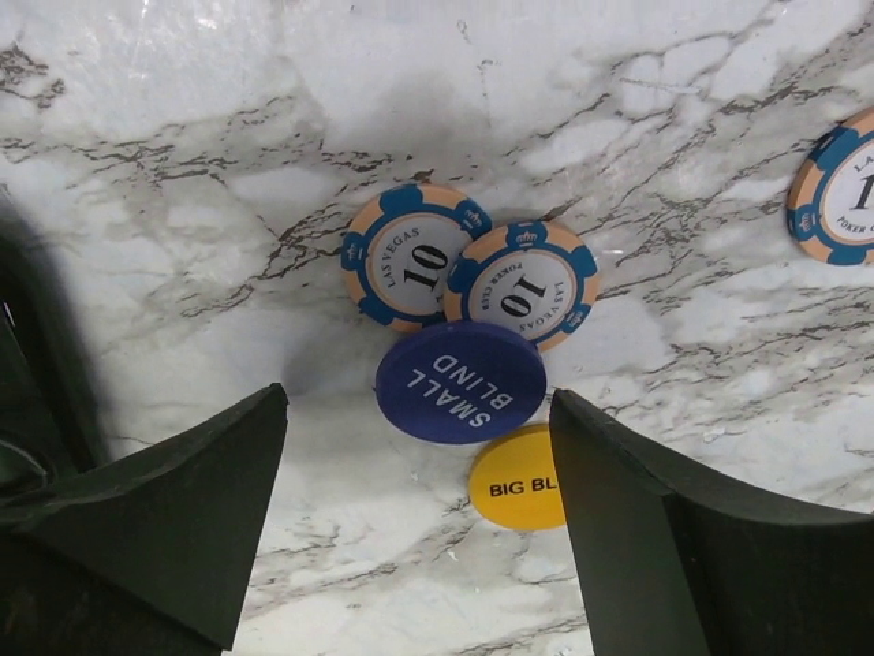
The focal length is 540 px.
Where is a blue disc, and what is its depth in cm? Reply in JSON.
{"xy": [462, 381], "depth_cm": 14.6}
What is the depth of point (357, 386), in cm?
15.6
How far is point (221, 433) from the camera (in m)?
0.11
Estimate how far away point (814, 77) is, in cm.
11.5
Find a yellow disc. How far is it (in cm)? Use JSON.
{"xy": [519, 481], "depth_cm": 17.6}
